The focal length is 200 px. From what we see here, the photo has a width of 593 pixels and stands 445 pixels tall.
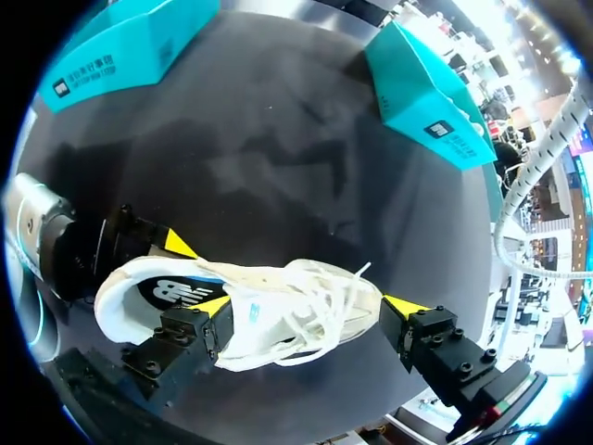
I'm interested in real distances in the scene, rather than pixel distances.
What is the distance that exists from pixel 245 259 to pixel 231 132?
161 millimetres

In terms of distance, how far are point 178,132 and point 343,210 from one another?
251 mm

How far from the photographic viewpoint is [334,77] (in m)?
0.293

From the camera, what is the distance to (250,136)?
0.739 feet

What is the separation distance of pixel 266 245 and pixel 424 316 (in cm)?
18.5

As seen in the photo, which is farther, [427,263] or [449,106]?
[427,263]

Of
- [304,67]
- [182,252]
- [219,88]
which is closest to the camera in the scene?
[182,252]

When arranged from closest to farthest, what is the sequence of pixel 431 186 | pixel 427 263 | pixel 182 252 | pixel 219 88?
pixel 182 252 < pixel 219 88 < pixel 427 263 < pixel 431 186

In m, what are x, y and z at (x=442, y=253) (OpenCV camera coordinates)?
(0.293, 0.056, 0.357)

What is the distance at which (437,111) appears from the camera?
0.805 ft

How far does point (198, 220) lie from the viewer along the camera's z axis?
19.5cm

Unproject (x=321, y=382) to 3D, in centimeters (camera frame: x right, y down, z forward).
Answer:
(1.9, 23.5, 22.8)

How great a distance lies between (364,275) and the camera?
0.883ft

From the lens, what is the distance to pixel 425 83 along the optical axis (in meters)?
0.208

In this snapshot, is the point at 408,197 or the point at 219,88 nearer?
the point at 219,88

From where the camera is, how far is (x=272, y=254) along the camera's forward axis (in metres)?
0.224

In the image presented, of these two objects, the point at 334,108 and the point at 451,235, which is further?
the point at 451,235

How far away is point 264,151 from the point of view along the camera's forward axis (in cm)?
23.1

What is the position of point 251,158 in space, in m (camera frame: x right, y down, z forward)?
(-0.072, -0.087, 0.224)

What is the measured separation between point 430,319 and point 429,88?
0.325 metres

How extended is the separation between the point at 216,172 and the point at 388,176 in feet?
0.877

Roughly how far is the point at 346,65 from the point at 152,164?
417 millimetres

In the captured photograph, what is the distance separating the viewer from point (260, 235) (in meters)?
0.221
